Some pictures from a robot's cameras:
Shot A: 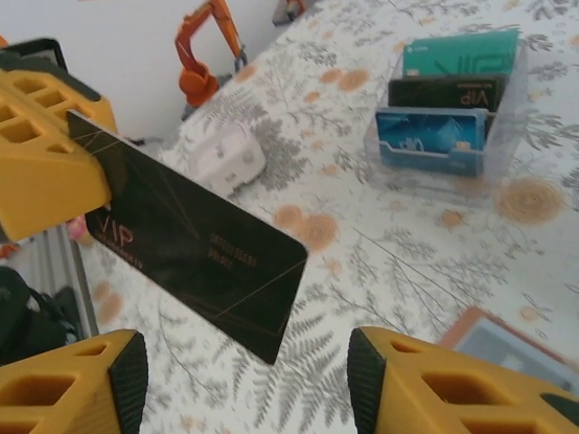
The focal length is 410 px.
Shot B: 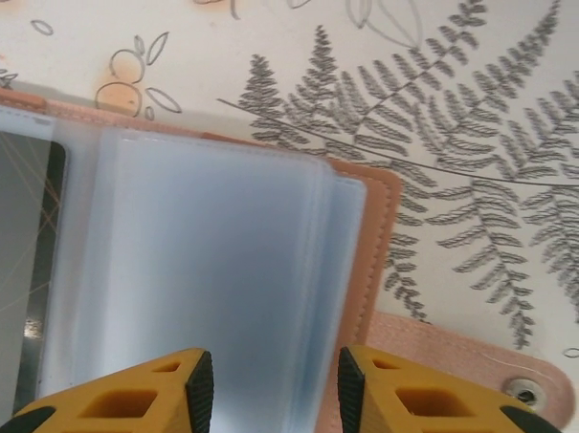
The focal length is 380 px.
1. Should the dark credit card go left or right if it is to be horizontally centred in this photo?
right
